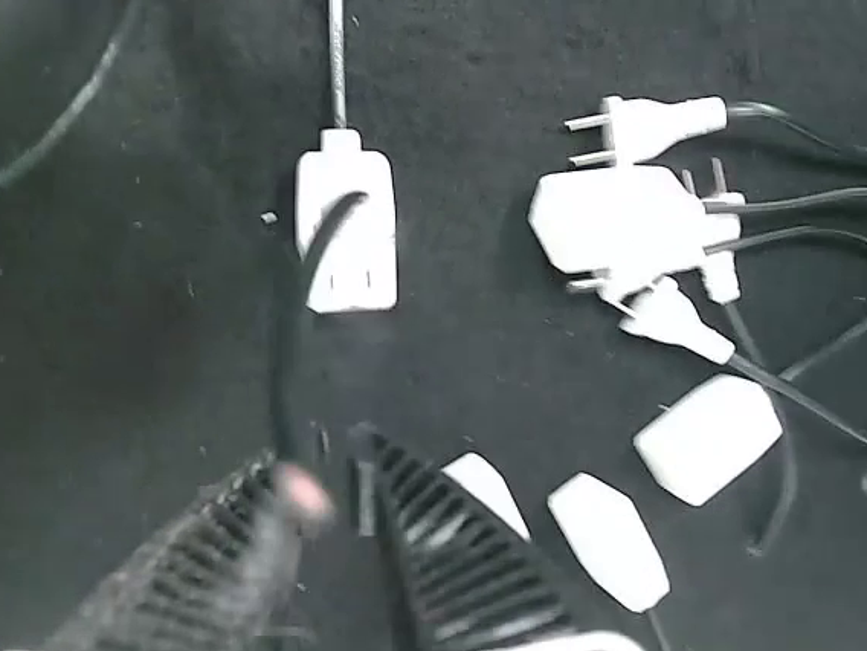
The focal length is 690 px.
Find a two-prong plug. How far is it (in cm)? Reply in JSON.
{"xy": [641, 115], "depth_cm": 23.6}
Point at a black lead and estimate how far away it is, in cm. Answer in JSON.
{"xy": [289, 336], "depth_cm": 24.1}
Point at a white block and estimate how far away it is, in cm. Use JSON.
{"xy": [625, 220], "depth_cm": 22.8}
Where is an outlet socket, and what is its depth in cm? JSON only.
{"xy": [348, 229], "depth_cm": 22.0}
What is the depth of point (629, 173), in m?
0.24
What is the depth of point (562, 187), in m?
0.23
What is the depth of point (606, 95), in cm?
24.5
